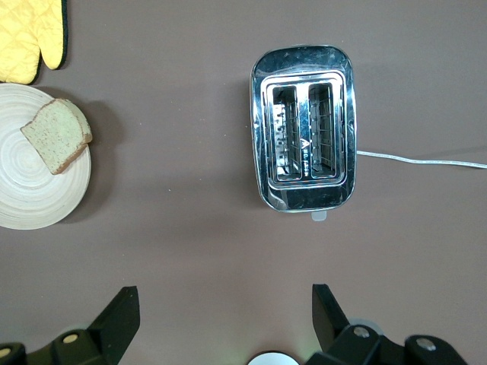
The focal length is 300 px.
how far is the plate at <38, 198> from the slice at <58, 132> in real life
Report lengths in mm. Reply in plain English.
I'd say 159 mm.

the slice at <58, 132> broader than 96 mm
Yes

